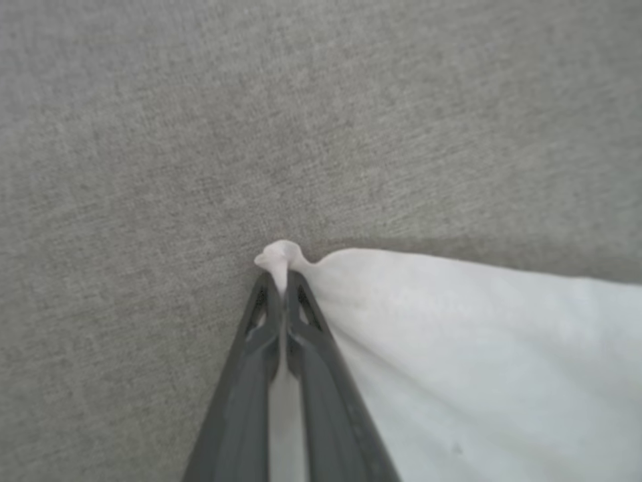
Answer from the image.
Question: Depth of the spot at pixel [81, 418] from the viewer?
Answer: Approx. 9.2 centimetres

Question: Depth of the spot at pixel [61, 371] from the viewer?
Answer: Approx. 9.0 centimetres

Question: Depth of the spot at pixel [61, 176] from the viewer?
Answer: Approx. 8.5 centimetres

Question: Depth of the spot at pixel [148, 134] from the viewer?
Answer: Approx. 8.7 centimetres

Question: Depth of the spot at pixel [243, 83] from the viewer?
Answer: Approx. 9.0 centimetres

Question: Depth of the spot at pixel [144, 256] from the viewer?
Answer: Approx. 9.0 centimetres

